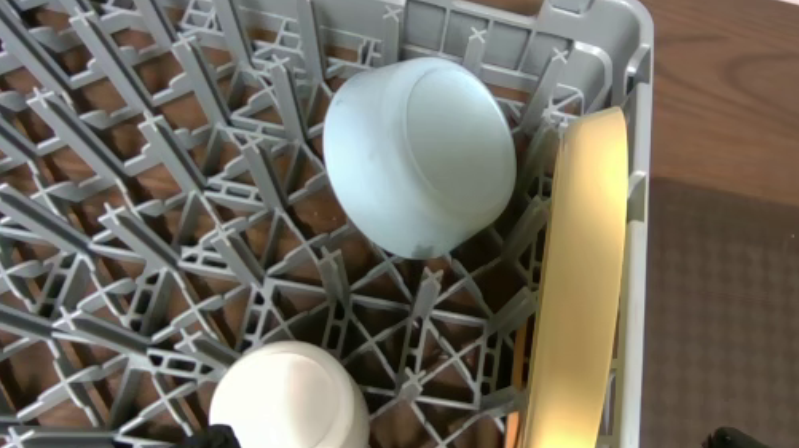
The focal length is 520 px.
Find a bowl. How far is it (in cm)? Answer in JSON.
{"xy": [420, 153], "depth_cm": 26.2}
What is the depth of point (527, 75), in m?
0.407
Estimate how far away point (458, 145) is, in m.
0.281
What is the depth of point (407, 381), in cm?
31.6
